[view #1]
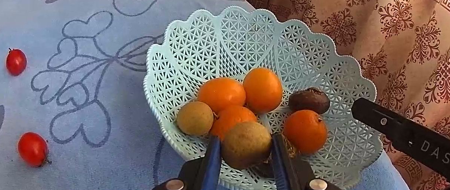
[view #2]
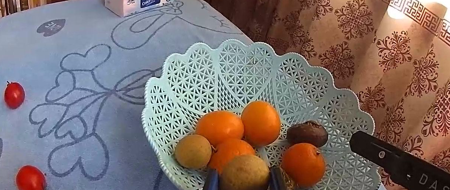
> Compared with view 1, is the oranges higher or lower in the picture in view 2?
lower
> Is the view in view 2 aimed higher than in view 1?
yes
